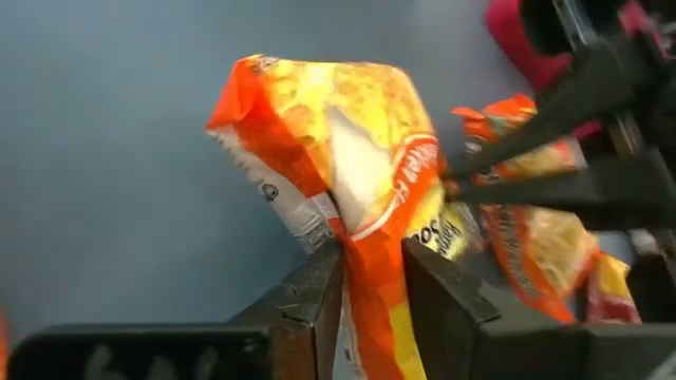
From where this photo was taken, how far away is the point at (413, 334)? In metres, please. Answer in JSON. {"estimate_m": 0.094}
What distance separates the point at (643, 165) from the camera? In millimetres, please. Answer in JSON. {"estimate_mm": 128}
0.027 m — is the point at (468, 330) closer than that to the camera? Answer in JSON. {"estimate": false}
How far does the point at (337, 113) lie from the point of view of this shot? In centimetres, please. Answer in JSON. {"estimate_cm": 10.2}
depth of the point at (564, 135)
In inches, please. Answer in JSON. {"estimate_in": 5.6}
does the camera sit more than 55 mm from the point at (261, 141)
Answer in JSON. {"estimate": true}
